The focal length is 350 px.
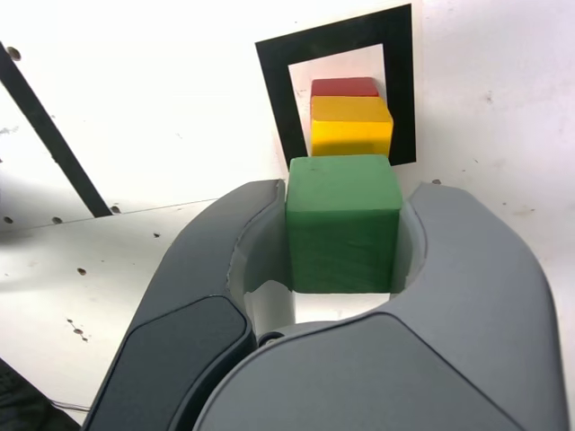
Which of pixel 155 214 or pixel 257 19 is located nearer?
pixel 257 19

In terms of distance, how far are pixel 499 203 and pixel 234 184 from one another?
214 mm

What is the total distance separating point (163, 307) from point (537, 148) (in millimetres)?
280

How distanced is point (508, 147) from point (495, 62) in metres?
0.064

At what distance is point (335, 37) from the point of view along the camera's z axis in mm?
220

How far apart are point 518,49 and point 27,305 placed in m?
0.538

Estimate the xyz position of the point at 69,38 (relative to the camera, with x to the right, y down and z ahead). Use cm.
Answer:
(-14.5, -12.0, 23.3)

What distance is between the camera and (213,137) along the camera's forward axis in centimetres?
26.7

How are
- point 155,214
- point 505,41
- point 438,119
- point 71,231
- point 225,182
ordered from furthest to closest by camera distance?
point 71,231, point 155,214, point 225,182, point 438,119, point 505,41

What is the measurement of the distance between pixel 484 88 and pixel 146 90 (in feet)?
0.760

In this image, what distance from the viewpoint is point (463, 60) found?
221mm

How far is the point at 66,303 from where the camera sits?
0.406 meters

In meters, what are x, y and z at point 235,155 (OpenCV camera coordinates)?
(-0.038, -0.047, 0.275)

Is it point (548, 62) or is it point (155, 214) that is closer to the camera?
point (548, 62)

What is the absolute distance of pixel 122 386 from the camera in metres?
0.061

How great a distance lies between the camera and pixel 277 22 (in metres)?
0.218

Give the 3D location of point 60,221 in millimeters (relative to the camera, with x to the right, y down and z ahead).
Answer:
(-213, 5, 331)

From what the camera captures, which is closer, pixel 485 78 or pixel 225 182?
pixel 485 78

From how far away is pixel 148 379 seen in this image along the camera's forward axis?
62 mm

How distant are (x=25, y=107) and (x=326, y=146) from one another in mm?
241

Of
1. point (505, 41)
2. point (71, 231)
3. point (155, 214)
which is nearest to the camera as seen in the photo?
point (505, 41)

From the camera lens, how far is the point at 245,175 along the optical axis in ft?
0.933

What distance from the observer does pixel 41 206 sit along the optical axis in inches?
12.69
